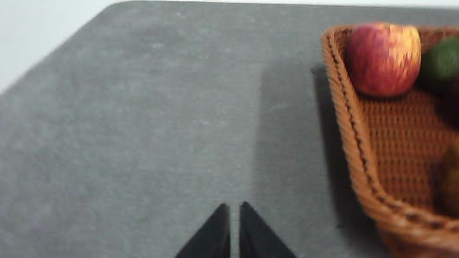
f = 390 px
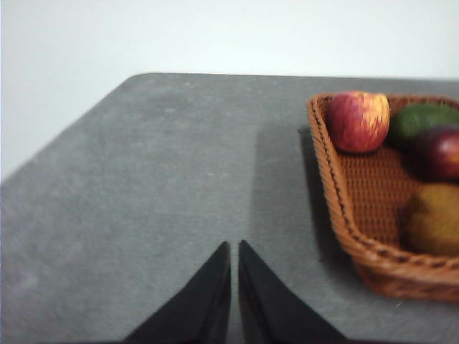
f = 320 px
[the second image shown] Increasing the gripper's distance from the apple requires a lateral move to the left.
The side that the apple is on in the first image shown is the right.
